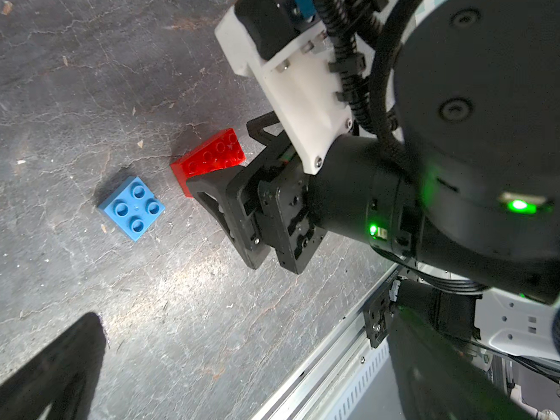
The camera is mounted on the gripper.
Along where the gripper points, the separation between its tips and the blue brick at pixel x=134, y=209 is eleven centimetres.
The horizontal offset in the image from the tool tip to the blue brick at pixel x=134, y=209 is eight centimetres to the left.
